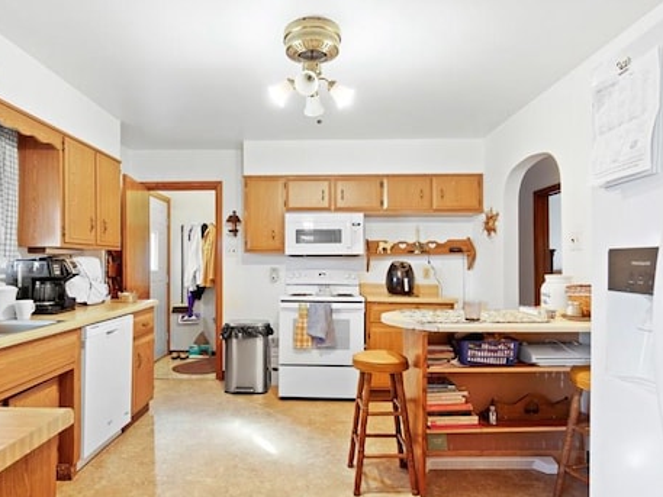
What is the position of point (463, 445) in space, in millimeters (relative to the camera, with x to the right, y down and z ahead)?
(744, 1122, 2513)

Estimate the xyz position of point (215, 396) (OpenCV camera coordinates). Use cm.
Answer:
(-103, 131, 381)

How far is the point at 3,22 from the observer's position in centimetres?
210

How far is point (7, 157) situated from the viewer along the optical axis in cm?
262

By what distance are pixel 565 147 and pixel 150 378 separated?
3.37 metres

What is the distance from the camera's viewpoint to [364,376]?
2.37 m

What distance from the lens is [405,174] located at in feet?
14.0

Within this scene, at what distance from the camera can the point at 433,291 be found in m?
4.40

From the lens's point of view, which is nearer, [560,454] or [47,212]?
[560,454]

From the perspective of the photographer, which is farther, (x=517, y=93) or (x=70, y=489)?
(x=517, y=93)

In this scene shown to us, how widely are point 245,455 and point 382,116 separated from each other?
2.68 meters

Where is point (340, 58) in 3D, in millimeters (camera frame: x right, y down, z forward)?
(44, -1095, 2586)

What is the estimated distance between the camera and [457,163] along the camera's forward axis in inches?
169

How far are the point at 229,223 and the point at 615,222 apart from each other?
12.1 ft

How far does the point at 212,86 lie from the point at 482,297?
2.99 metres

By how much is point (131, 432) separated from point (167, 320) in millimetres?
2625

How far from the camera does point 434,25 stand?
225 centimetres

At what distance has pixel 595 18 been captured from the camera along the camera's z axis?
7.31 ft

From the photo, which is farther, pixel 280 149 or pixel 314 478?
pixel 280 149

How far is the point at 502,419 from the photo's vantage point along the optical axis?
2500 mm

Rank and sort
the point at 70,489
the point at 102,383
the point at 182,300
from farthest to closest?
the point at 182,300 → the point at 102,383 → the point at 70,489

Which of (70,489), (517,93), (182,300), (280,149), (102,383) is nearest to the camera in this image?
(70,489)

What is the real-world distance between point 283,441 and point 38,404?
4.81 ft
